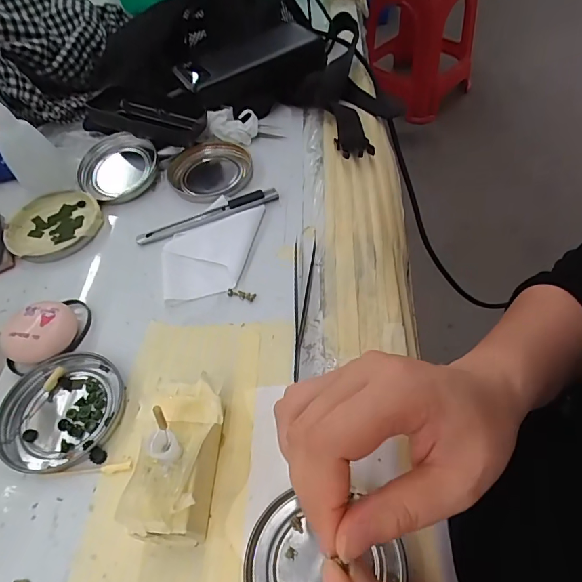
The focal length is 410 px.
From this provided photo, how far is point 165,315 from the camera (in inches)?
12.33

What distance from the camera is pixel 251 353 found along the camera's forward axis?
284 millimetres

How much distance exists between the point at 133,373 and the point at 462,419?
0.719 ft

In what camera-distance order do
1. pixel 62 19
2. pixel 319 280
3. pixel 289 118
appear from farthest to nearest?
1. pixel 62 19
2. pixel 289 118
3. pixel 319 280

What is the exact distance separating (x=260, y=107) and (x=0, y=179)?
0.272 metres

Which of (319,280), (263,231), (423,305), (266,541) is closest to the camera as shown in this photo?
(266,541)

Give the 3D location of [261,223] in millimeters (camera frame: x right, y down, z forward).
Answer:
(-24, -56, 359)

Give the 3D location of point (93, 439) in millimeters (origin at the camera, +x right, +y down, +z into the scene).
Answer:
(-124, 95, 260)

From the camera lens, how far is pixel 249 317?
30.3 cm

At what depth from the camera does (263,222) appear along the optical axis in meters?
0.360

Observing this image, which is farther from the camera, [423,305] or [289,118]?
[423,305]

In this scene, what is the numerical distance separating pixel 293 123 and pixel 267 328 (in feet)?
0.827

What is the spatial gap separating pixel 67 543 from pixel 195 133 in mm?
343

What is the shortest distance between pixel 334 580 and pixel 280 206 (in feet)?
0.949

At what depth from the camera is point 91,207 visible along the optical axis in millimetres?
393

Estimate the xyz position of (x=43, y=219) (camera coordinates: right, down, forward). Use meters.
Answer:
(-0.227, -0.064, 0.397)

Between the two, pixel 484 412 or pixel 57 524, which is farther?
pixel 57 524

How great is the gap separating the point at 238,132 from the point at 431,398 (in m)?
0.348

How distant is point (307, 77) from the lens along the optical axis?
1.458 ft

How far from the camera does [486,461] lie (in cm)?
16.1

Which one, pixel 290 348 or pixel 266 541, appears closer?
pixel 266 541

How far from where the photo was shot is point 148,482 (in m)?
0.209

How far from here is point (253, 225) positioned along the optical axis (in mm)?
358
